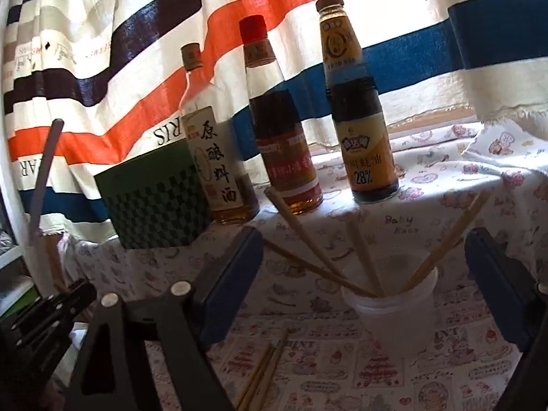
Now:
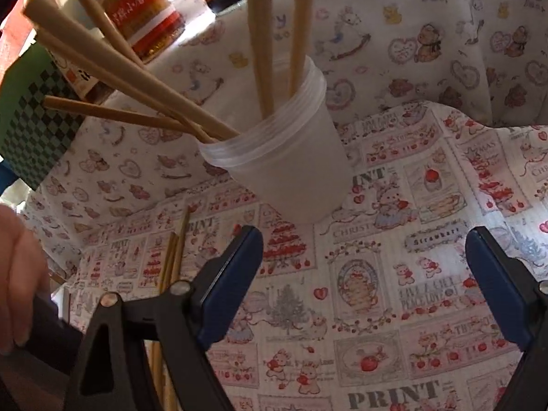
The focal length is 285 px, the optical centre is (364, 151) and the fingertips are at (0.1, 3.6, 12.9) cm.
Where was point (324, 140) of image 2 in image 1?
[428, 306]
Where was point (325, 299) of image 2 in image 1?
[408, 405]
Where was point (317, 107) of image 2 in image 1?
[432, 289]
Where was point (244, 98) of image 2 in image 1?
[370, 267]
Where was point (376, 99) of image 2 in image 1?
[457, 280]
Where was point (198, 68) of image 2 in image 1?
[338, 237]
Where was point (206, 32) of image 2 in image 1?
[353, 215]
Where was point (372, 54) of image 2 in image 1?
[461, 251]
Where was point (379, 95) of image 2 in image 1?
[459, 278]
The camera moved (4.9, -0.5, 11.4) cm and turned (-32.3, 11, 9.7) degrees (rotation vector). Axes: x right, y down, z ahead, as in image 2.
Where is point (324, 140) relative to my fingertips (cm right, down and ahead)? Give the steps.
Same point in image 1: (428, 306)
Lens distortion: too large to triangulate
Estimated depth ≈ 18.3 cm
Right of the camera = (x − centre x) × depth ÷ focal length = (324 − 364) × 18.3 ÷ 285 = -2.6 cm
Down from the camera = (y − centre y) × depth ÷ focal length = (140 − 151) × 18.3 ÷ 285 = -0.7 cm
Offset = (right, down, depth) − fingertips = (-2.6, -0.7, 18.3) − (0.1, 3.6, 12.9) = (-2.7, -4.3, 5.4) cm
Would the fingertips close on that exact spot? no
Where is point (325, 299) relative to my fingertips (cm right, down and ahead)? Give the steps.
Same point in image 1: (408, 405)
Lens distortion: too large to triangulate
Estimated depth ≈ 17.1 cm
Right of the camera ≈ -2.7 cm
Down from the camera ≈ 10.0 cm
Offset = (right, down, depth) − fingertips = (-2.7, 10.0, 17.1) − (0.1, 3.6, 12.9) = (-2.8, 6.4, 4.2) cm
Would the fingertips close on that exact spot? no
